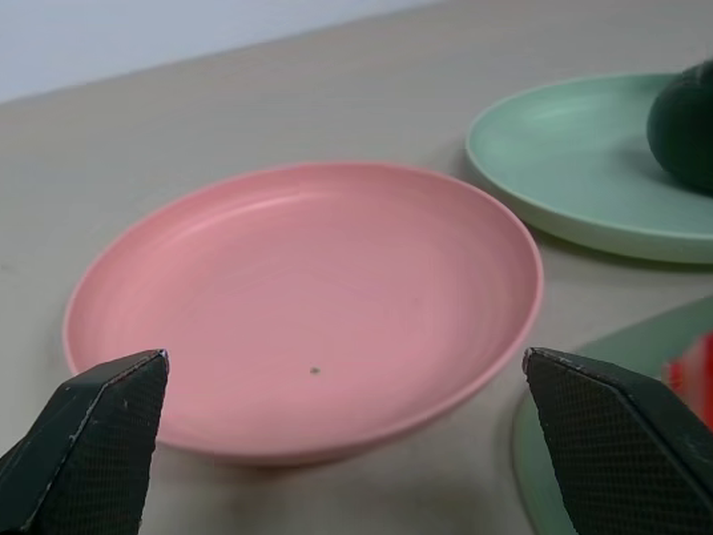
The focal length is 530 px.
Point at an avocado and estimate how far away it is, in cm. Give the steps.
Position in the image: (692, 125)
Edges: (685, 71), (685, 186)
Apparent size = 186 − 71 = 115 px
True size ≈ 5.4 cm
Depth = focal length × true size / apparent size = 530 × 5.4 / 115 = 24.9 cm
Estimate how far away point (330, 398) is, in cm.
18.9
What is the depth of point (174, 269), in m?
0.263
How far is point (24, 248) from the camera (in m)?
0.315
